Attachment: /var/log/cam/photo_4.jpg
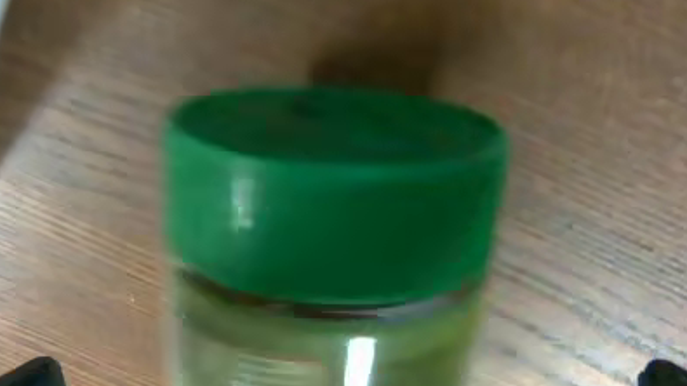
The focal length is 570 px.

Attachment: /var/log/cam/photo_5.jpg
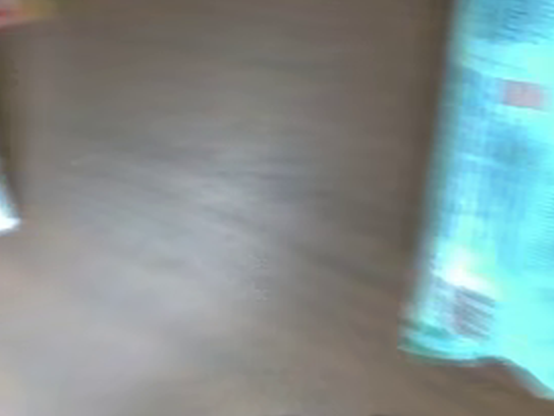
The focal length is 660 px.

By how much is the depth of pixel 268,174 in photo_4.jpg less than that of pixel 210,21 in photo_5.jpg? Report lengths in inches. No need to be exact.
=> 5 inches
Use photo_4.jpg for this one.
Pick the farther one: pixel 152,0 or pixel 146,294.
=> pixel 146,294
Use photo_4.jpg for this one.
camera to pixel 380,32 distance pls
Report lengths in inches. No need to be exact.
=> 5 inches
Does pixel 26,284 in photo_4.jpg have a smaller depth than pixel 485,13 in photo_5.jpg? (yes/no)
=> no
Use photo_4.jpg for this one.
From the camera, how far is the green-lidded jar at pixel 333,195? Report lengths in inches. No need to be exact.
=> 4 inches
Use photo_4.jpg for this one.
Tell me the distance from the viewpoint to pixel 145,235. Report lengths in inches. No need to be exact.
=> 6 inches
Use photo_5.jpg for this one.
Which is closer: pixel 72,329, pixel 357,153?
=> pixel 357,153
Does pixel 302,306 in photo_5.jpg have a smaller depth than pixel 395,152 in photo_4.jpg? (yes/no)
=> no
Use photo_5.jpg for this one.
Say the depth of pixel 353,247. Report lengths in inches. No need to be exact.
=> 8 inches
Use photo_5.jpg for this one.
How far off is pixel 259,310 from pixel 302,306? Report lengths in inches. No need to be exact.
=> 1 inch
